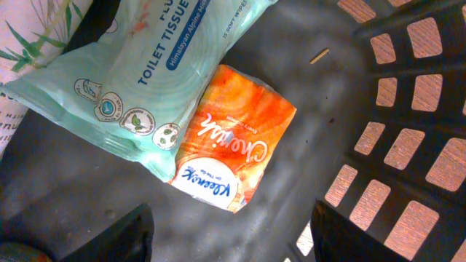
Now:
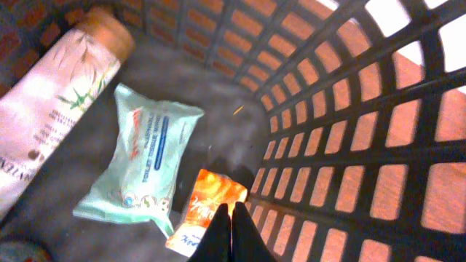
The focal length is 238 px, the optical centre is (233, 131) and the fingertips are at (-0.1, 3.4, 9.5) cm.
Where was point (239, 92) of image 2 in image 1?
[328, 21]
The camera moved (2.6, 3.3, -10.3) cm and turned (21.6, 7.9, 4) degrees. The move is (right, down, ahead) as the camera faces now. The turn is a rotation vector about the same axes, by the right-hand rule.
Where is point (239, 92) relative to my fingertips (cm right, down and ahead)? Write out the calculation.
Same point in image 1: (328, 21)
Lens distortion: small
Corrected for the turn = (328, 21) rotated by (-21.6, -7.9, -4) degrees = (281, 116)
Parallax in x = 281 - 239 = 42 px
Pixels from centre = 281 - 233 = 48 px
Depth = (focal length * move right - pixels from centre * move ahead) / parallax = (238 * 2.6 - 48 * (-10.3)) / 42 = (618.8 - (-494.4)) / 42 = 1113.2 / 42 = 26.5 cm
Right of the camera = (x - centre x) * depth / focal length = (239 - 233) * 26.5 / 238 = 0.7 cm
Down from the camera = (y - centre y) * depth / focal length = (92 - 131) * 26.5 / 238 = -4.3 cm
From the fingertips = (right, down, depth) - fingertips = (0.7, -4.3, 26.5) - (-0.1, 3.4, 9.5) = (0.8, -7.7, 17.0) cm
Between the fingers? no
